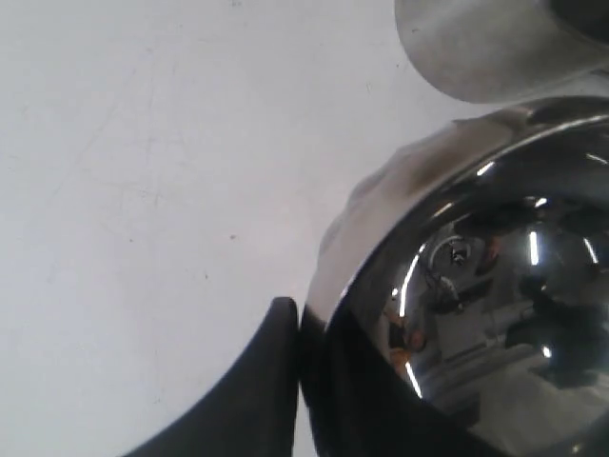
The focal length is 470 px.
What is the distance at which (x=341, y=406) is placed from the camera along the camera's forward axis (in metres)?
0.07

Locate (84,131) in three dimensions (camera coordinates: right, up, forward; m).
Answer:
(-0.080, 0.027, 0.172)

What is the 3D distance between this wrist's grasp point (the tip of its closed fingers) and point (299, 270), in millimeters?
66

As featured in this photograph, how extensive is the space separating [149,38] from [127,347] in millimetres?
115

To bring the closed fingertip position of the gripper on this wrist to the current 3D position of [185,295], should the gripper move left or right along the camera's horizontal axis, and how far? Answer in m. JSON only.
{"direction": "left", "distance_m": 0.046}

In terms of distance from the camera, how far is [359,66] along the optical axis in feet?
0.64

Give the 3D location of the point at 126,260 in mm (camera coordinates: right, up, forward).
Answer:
(-65, -19, 172)

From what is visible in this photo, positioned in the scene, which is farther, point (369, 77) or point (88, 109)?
point (369, 77)

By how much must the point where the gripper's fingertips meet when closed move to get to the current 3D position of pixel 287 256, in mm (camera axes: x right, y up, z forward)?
(-8, 13, 65)

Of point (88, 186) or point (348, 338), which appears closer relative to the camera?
point (348, 338)

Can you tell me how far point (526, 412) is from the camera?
0.13m

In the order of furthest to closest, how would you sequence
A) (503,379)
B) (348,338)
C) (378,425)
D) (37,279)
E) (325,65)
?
(325,65)
(37,279)
(503,379)
(348,338)
(378,425)

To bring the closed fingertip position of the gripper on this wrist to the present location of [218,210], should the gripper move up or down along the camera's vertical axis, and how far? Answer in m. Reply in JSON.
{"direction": "up", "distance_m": 0.031}

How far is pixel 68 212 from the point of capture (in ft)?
0.56

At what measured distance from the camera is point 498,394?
134mm

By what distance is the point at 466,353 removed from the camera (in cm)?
13.6

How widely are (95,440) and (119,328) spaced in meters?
0.04

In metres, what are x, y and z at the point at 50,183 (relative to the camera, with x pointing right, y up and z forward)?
(-0.090, 0.009, 0.168)

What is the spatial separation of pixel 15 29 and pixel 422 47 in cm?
15.3

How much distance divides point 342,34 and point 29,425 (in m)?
0.19

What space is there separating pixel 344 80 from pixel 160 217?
0.301 ft

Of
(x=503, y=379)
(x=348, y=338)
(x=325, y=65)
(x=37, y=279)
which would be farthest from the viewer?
(x=325, y=65)

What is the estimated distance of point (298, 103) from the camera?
18.8 centimetres

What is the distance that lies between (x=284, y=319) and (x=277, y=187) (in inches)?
3.54

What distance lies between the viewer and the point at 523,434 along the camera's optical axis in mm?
133

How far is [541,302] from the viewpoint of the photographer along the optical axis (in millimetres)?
139

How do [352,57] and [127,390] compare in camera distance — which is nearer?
[127,390]
